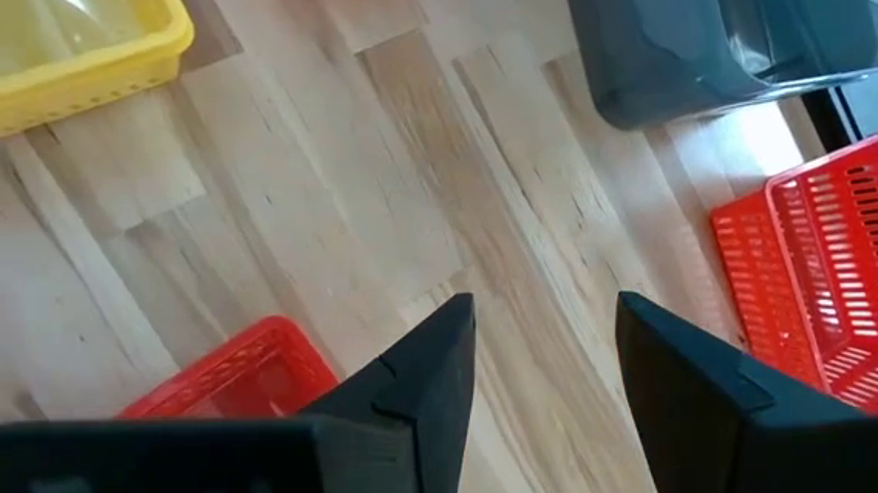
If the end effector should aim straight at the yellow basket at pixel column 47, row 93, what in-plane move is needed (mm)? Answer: 154 millimetres left and 41 millimetres up to line up with the yellow basket at pixel column 47, row 93.
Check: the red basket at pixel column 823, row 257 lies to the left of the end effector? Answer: no
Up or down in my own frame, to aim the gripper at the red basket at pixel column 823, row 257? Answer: In the tool frame, the vertical direction toward the red basket at pixel column 823, row 257 is down.
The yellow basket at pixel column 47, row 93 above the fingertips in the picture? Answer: Yes.
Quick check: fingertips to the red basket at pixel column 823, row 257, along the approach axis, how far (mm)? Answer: The red basket at pixel column 823, row 257 is 226 millimetres ahead.
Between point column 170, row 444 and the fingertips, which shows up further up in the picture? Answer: In the picture, the fingertips appear further up.
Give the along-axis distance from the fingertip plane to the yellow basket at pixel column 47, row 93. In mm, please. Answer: 66 millimetres.
